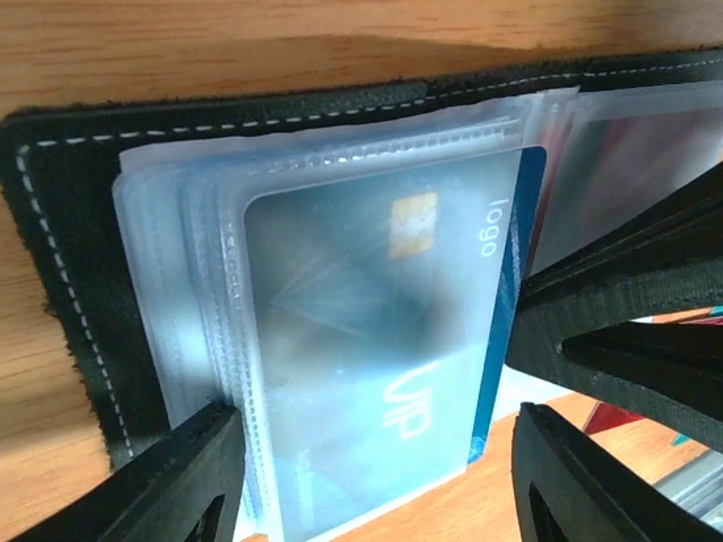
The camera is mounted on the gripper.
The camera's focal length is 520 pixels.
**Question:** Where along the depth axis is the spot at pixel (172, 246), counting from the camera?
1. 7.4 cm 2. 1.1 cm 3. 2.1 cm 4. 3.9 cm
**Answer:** 1.

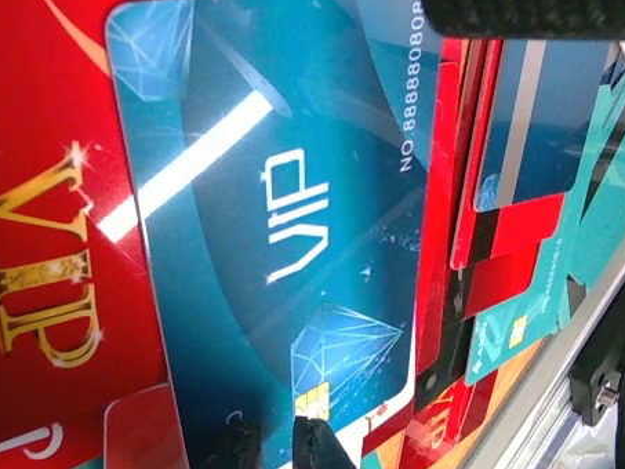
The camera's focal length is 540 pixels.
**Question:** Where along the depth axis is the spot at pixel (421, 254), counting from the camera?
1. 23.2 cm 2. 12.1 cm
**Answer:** 2.

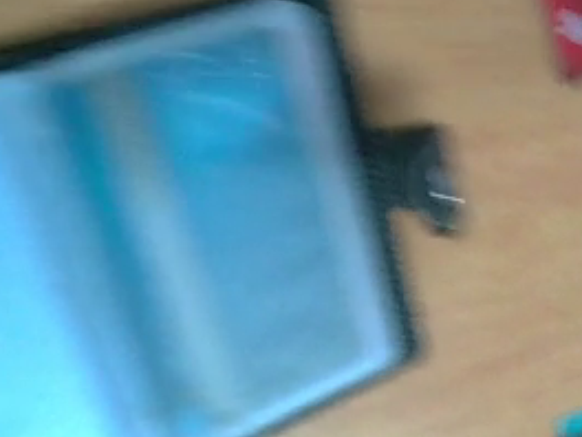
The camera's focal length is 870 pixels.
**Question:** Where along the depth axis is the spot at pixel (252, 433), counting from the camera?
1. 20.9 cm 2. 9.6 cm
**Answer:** 1.

